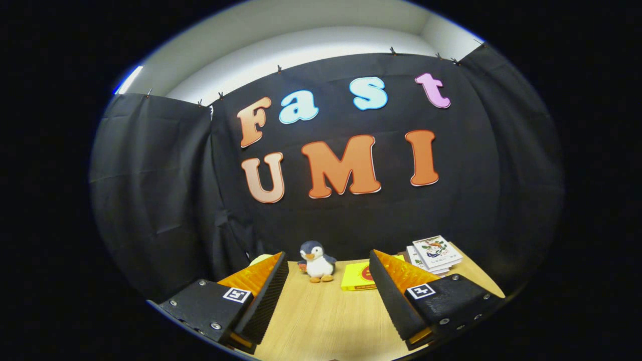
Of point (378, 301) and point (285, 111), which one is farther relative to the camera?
point (285, 111)

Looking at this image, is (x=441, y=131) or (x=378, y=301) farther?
(x=441, y=131)

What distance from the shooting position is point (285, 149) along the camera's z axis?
0.768 metres

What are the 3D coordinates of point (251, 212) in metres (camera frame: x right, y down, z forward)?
(-0.445, 0.172, 0.898)

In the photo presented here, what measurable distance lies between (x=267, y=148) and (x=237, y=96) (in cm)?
51.5

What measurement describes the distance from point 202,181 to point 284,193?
2.087 feet

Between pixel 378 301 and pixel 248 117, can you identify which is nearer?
pixel 378 301

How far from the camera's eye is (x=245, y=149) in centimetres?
83.3

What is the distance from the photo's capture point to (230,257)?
880 mm

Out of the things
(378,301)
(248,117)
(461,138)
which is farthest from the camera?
(248,117)

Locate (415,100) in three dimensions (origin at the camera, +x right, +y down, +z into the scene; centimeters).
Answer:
(41.3, -46.3, 58.3)

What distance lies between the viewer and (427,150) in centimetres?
61.1

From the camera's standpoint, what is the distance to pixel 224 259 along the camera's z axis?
0.839m

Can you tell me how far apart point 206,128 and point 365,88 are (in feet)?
3.555

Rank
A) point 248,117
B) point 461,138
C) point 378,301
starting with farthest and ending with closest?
point 248,117
point 461,138
point 378,301

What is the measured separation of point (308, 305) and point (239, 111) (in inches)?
45.95

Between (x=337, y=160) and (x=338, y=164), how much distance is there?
2.1cm

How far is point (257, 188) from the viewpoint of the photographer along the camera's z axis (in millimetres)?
849

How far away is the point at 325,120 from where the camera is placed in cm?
69.8

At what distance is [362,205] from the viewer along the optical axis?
0.720m

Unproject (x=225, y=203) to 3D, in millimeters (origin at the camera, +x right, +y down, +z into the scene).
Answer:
(-673, 124, 949)

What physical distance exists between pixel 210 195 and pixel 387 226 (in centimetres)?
109.9

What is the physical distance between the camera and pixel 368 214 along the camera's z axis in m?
0.720
